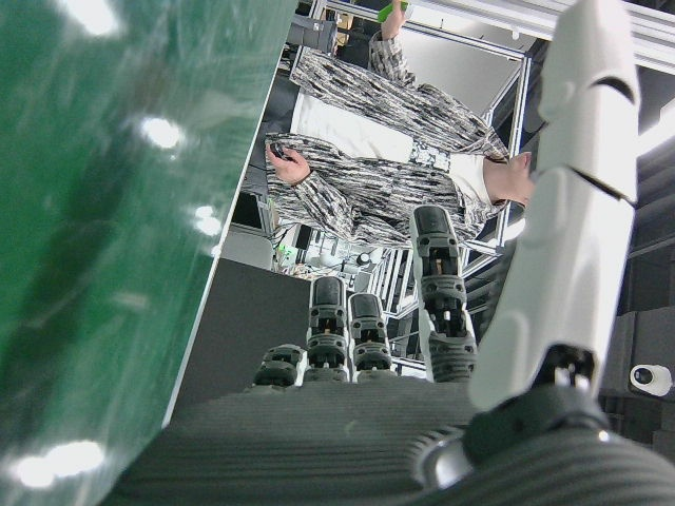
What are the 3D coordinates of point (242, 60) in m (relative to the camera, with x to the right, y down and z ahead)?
(-0.037, -0.075, 0.186)

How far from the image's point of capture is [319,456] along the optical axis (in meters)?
0.09

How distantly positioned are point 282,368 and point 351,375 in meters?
0.04

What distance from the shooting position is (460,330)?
0.639 ft

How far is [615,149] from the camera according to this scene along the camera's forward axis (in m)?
0.09

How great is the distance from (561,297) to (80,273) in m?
0.09

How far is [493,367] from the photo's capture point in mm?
92

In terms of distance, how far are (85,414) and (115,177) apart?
6.4 cm

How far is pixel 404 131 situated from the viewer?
1.39 m

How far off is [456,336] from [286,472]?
0.12m

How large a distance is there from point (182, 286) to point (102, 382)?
0.226 ft

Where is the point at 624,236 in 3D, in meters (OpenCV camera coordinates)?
(0.054, -0.004, 0.093)

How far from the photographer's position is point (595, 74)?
9.9cm

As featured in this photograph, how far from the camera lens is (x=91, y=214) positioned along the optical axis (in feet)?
0.31

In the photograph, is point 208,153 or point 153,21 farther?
point 208,153

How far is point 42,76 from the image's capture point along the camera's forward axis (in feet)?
0.23

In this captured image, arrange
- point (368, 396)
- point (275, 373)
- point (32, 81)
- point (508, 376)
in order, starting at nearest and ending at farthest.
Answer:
point (32, 81)
point (508, 376)
point (368, 396)
point (275, 373)

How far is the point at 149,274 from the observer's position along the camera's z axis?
0.469 ft

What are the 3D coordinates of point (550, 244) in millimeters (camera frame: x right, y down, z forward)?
(39, -2, 91)

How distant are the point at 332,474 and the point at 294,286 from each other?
0.46m

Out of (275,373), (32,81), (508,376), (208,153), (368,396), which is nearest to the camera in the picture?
(32,81)

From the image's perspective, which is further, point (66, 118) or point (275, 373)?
point (275, 373)
